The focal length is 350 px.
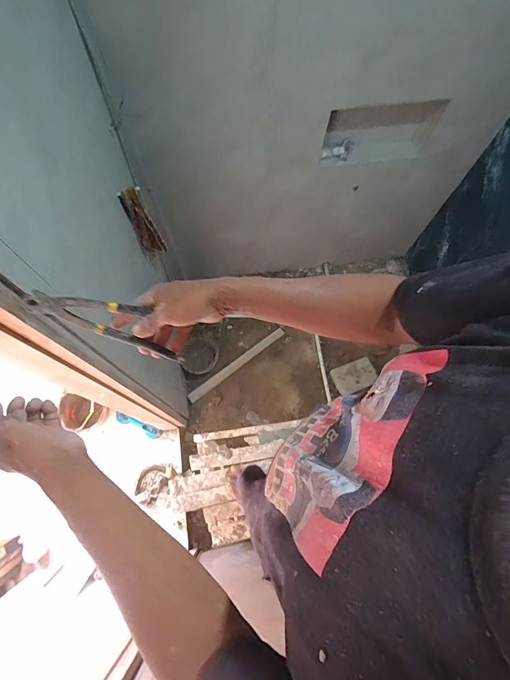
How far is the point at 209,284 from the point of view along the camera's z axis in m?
0.43

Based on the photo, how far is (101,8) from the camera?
1.44 meters

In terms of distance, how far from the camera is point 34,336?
26.65 inches

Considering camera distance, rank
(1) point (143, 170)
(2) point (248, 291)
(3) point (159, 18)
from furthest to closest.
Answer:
1. (1) point (143, 170)
2. (3) point (159, 18)
3. (2) point (248, 291)

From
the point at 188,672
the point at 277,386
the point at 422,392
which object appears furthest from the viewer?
the point at 277,386

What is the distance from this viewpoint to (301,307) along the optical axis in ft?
1.44

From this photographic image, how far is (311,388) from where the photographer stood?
2.55m

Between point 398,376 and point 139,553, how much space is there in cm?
29.8

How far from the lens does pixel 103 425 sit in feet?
7.20

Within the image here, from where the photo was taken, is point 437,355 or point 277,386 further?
point 277,386

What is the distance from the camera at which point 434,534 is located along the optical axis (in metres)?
0.18

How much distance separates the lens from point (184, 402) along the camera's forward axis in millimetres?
2300

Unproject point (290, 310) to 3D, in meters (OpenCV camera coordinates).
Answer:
(0.046, -0.038, 0.442)

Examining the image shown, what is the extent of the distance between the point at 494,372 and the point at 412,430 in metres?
0.06

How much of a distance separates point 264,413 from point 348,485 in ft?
7.42

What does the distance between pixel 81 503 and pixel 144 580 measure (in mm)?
98

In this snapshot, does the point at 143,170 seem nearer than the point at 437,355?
No

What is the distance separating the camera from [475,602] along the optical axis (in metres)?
0.15

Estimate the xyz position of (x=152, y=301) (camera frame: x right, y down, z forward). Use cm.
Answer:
(-13.5, -5.0, 45.5)

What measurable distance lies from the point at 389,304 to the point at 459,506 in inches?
10.83

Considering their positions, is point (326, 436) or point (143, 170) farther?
point (143, 170)

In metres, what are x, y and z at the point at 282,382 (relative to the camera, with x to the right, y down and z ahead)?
(0.199, 0.313, 2.530)

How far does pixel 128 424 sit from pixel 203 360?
0.62m
